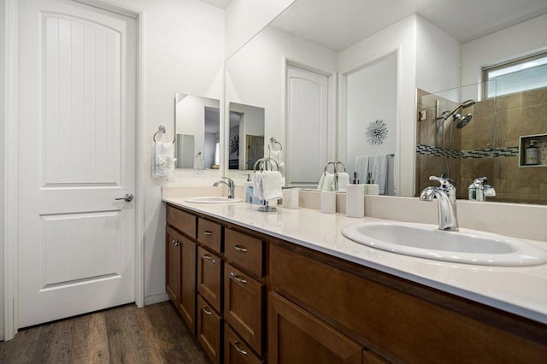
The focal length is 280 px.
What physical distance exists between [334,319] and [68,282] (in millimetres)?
2091

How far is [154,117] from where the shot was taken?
88.2 inches

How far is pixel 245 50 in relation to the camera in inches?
90.7

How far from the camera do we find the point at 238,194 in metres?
2.39

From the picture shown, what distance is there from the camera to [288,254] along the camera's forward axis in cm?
90

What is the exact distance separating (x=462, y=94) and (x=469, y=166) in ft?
0.86

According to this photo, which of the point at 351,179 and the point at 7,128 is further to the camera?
the point at 7,128

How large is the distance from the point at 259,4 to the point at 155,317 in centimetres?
243

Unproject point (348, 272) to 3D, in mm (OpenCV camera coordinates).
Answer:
(184, 222, 692)

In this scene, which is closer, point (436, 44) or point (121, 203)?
point (436, 44)

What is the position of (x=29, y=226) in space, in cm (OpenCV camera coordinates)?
(-163, 30, 188)

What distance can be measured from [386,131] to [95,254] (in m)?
2.15

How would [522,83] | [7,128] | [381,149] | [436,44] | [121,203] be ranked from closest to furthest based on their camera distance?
1. [522,83]
2. [436,44]
3. [381,149]
4. [7,128]
5. [121,203]

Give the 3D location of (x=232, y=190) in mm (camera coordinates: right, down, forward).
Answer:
(-339, 73, 2299)

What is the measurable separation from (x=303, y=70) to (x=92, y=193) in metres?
1.74

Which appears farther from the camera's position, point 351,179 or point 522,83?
point 351,179

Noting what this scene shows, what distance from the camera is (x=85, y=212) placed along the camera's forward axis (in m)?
2.05

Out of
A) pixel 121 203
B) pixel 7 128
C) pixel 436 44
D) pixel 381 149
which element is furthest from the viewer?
pixel 121 203

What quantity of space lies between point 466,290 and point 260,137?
74.0 inches

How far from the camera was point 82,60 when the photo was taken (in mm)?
2021

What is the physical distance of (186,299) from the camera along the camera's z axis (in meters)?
1.73

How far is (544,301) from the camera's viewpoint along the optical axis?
413mm

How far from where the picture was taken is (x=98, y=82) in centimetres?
208
